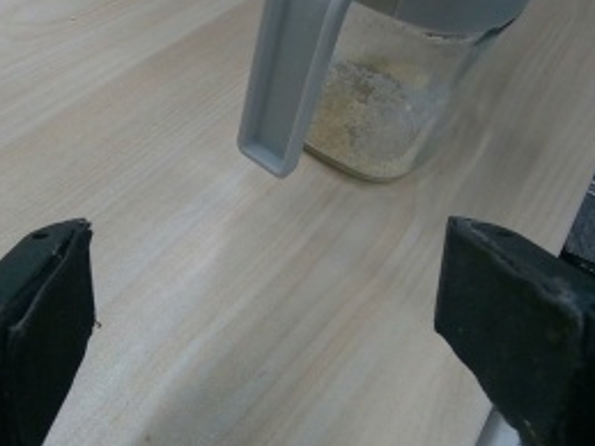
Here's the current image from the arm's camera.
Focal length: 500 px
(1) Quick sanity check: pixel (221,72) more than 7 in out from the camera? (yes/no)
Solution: yes
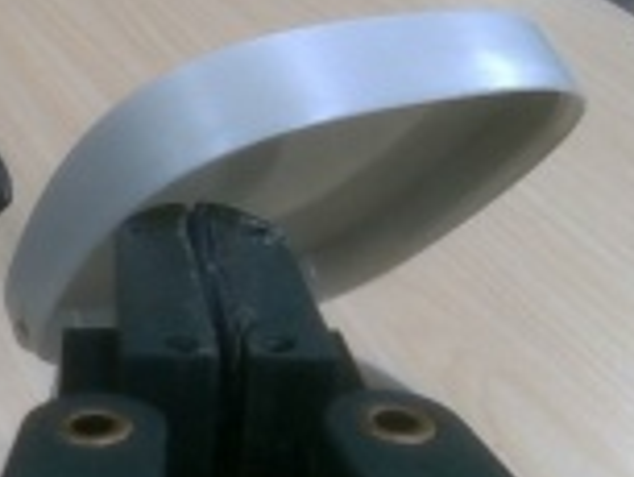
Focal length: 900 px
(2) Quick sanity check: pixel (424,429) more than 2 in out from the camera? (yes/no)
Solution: yes
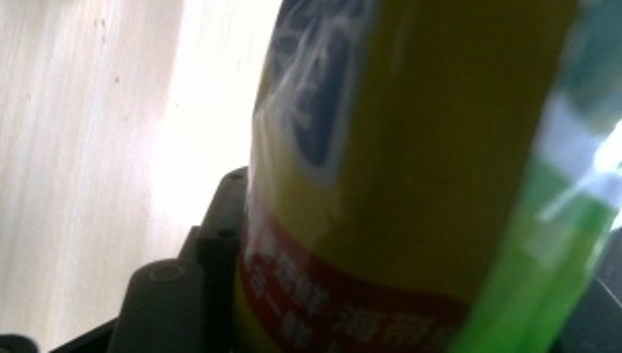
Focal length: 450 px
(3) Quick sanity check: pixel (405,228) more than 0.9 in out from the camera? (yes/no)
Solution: yes
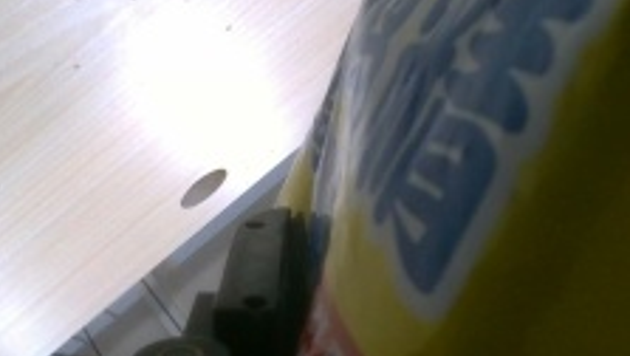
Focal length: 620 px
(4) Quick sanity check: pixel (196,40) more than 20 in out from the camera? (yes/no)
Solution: no
